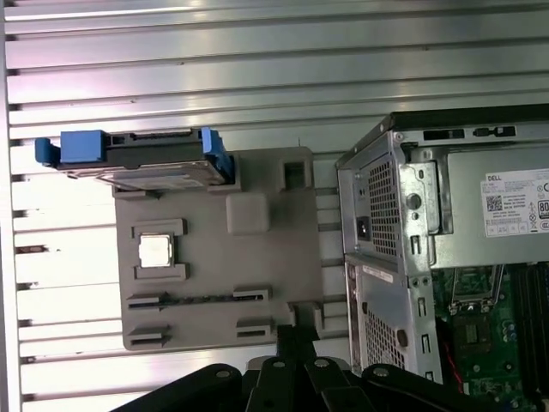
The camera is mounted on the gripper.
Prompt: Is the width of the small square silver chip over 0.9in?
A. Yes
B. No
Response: A.

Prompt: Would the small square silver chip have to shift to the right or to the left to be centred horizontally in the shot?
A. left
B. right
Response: B.

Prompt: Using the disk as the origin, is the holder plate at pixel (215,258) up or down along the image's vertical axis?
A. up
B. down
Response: B.

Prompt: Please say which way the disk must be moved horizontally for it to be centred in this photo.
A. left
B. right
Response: B.

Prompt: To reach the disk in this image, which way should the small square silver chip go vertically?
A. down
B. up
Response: B.

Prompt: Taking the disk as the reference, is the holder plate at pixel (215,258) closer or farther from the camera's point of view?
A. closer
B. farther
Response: B.

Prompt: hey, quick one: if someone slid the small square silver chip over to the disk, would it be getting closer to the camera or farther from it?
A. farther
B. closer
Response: B.

